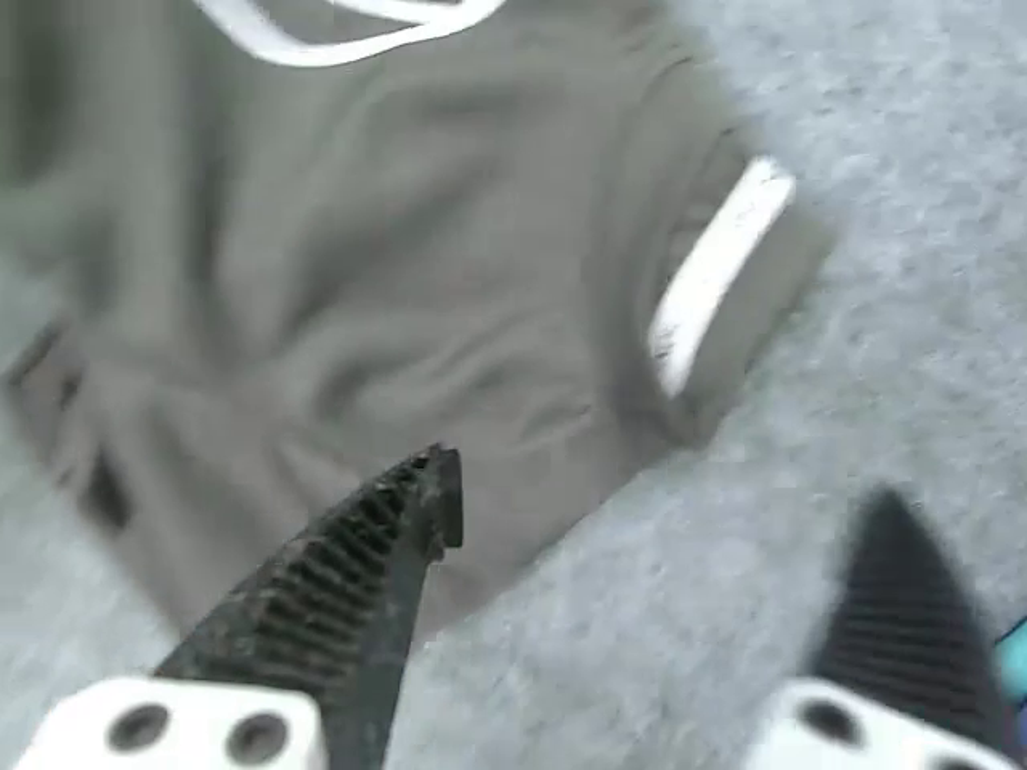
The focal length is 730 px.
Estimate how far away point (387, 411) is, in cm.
20.6
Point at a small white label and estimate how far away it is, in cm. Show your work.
Position in the image: (764, 191)
Opposite edges: (656, 371), (776, 162)
Span in the image = √((776 - 656)² + (371 - 162)²) = 241 px
True span ≈ 6.4 cm
Depth = focal length · true span / span in the image = 730 · 6.4 / 241 = 19.4 cm
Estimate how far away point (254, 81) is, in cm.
18.5
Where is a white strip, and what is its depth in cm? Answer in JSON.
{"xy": [247, 24], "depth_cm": 18.3}
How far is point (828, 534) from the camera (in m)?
0.220
